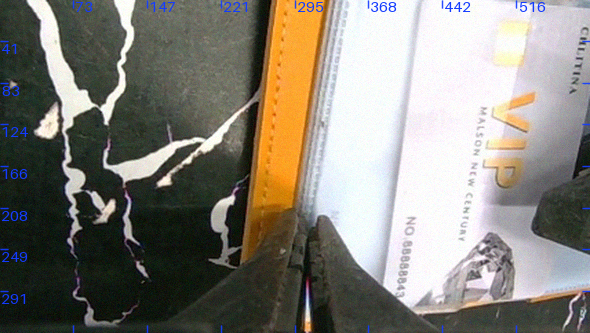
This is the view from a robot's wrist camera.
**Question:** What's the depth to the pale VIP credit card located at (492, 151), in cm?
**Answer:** about 16.0 centimetres

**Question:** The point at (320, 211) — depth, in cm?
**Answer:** about 15.0 centimetres

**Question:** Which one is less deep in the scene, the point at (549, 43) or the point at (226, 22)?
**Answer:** the point at (226, 22)

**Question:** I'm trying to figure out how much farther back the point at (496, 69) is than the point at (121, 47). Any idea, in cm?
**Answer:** about 2.6 centimetres

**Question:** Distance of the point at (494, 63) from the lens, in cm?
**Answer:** about 15.3 centimetres

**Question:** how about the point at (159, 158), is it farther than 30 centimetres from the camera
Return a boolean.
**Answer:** false

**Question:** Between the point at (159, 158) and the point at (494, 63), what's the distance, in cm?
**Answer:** about 8.8 centimetres

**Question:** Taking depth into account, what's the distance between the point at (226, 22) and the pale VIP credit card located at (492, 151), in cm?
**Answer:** about 7.9 centimetres

